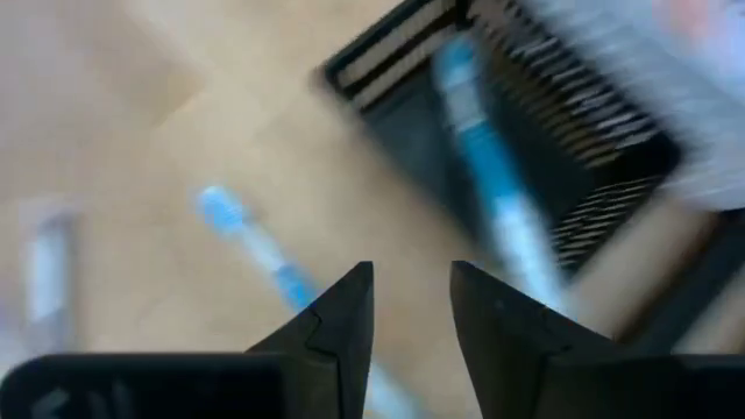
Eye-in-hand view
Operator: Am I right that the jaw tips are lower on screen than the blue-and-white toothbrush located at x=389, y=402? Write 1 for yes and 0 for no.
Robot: 0
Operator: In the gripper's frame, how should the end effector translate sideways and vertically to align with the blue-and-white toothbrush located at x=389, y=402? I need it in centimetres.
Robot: 0.3 cm left, 10.9 cm down
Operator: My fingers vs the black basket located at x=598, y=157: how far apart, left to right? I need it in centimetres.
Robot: 11.7 cm right
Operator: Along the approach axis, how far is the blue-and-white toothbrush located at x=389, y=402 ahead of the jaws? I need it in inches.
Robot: about 2.2 in
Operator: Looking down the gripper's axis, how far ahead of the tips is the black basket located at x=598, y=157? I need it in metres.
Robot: about 0.114 m
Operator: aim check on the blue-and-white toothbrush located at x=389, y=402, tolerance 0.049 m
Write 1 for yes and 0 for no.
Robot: 0
